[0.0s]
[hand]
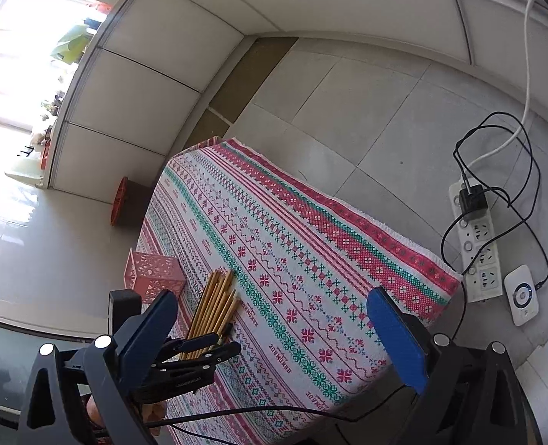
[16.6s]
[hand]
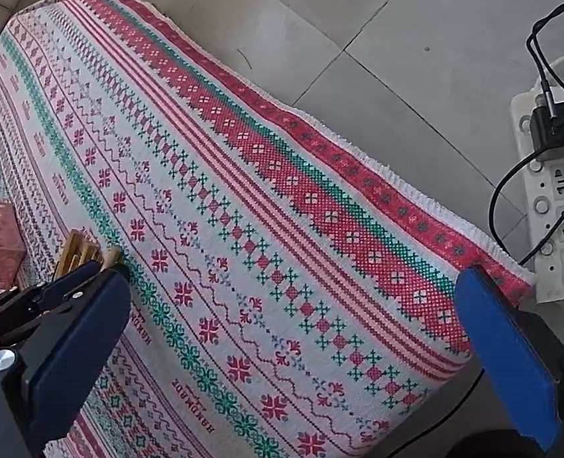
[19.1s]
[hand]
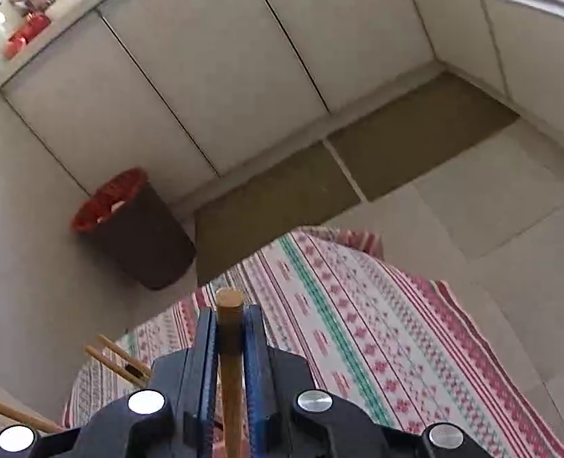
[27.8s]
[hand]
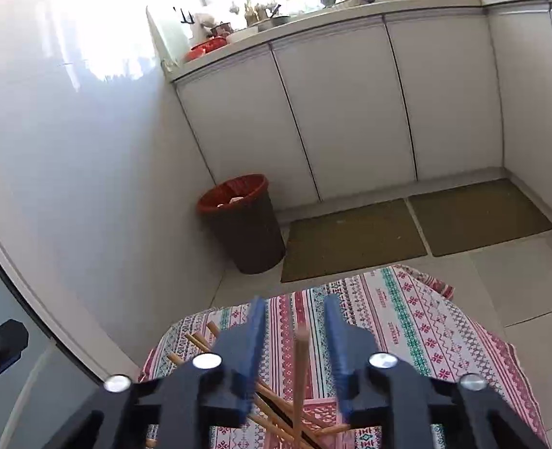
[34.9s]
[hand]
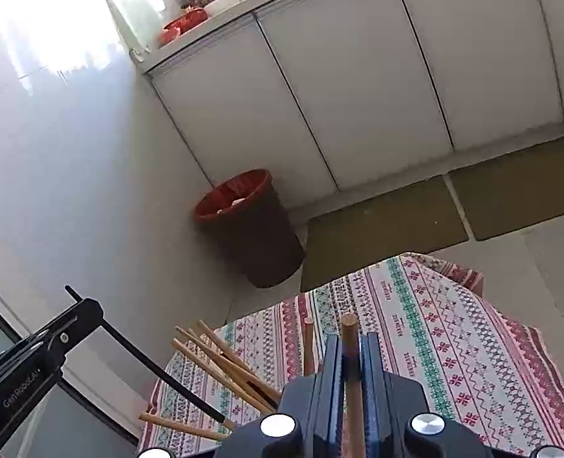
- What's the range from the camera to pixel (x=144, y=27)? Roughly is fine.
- about 46 inches
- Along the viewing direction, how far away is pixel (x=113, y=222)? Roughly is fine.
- about 35 inches
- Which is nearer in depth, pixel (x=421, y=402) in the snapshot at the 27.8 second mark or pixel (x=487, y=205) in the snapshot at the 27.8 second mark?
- pixel (x=421, y=402) in the snapshot at the 27.8 second mark
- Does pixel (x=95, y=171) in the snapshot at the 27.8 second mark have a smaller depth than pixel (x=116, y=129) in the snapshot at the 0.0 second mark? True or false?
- true
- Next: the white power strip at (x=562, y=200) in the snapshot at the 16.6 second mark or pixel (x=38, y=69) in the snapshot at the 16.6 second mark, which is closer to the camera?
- the white power strip at (x=562, y=200) in the snapshot at the 16.6 second mark
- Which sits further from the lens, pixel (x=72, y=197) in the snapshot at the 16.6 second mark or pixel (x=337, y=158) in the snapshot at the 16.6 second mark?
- pixel (x=72, y=197) in the snapshot at the 16.6 second mark
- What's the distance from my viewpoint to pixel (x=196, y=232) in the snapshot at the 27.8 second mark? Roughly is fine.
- about 40 inches
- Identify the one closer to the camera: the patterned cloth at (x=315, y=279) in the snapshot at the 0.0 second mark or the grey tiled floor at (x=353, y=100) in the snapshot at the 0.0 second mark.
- the patterned cloth
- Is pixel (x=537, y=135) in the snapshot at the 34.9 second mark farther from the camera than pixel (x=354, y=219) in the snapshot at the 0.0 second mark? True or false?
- true
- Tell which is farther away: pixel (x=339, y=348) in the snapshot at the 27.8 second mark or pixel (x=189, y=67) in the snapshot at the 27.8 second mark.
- pixel (x=189, y=67) in the snapshot at the 27.8 second mark
